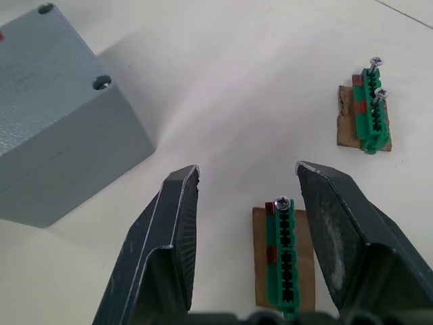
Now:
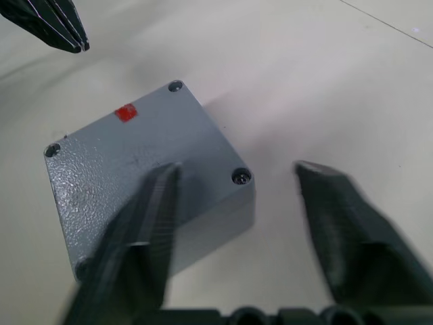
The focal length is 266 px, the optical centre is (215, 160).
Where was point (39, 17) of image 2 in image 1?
out of view
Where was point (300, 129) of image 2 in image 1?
[201, 62]
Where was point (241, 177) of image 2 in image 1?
[105, 86]
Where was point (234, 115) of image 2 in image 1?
[136, 53]
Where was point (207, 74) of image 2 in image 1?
[111, 16]
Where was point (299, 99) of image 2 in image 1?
[202, 35]
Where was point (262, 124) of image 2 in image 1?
[163, 60]
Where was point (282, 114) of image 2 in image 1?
[184, 49]
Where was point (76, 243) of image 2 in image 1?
out of view
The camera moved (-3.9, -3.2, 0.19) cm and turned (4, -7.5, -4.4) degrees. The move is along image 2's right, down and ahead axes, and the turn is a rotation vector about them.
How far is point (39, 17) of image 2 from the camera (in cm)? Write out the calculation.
Match in image 1: out of view, so can't triangulate
Estimated depth ≈ 12.5 cm
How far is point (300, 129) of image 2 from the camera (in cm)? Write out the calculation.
Match in image 1: (201, 62)
Lens distortion: small
With the camera's turn undone = (201, 62) rotated by (-4, 7.5, 4.4) degrees = (243, 83)
Disparity in x = 243 − 300 = -57 px
Pixels from centre = 243 − 215 = 28 px
Depth = (focal length × move right − pixels from centre × move ahead) ÷ disparity = (266 × (-3.9) − 28 × 0.19) ÷ (-57) = (-1037.4 − 5.32) ÷ (-57) = -1042.72 ÷ (-57) = 18.3 cm
